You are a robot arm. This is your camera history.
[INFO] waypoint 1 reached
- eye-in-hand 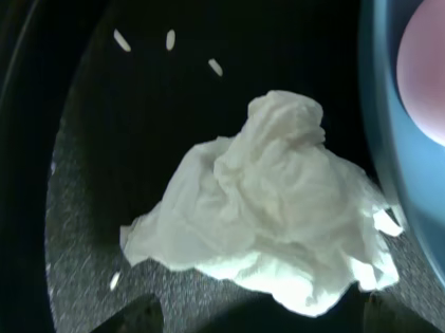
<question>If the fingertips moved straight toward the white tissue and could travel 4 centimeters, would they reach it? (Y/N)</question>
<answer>Y</answer>
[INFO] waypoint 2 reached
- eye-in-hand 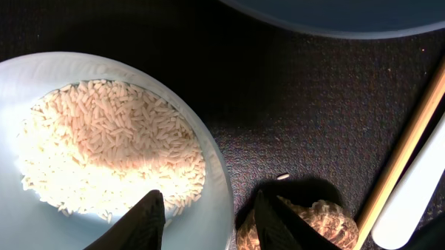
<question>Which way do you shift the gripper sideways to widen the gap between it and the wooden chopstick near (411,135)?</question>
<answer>left</answer>
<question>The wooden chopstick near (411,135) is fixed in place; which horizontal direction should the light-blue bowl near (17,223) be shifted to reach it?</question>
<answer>right</answer>
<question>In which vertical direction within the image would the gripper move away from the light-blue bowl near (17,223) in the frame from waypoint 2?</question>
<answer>up</answer>
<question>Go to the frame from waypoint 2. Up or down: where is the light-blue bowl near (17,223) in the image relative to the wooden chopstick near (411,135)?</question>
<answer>down</answer>
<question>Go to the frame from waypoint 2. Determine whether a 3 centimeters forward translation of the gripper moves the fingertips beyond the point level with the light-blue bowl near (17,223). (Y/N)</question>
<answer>Y</answer>
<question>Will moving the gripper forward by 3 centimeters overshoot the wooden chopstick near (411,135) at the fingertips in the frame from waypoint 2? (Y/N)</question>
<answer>N</answer>
